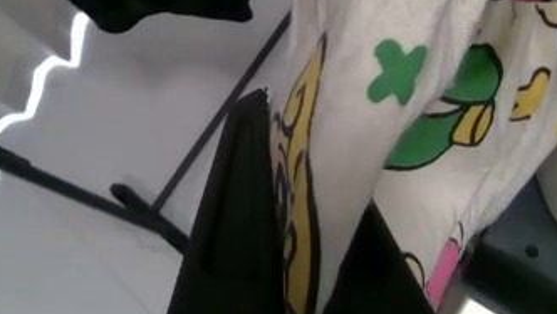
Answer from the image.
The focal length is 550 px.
(1) What's the depth to the spot at pixel [155, 306] (feet)?
Solution: About 3.8 ft
(2) i need the depth for the spot at pixel [31, 145]
Use feet.
Solution: About 4.6 ft
(3) So how far away from us is the spot at pixel [47, 269] in this picture (feet)?
Solution: About 4.2 ft
(4) Range to the spot at pixel [160, 98] (feet)?
Solution: About 4.4 ft
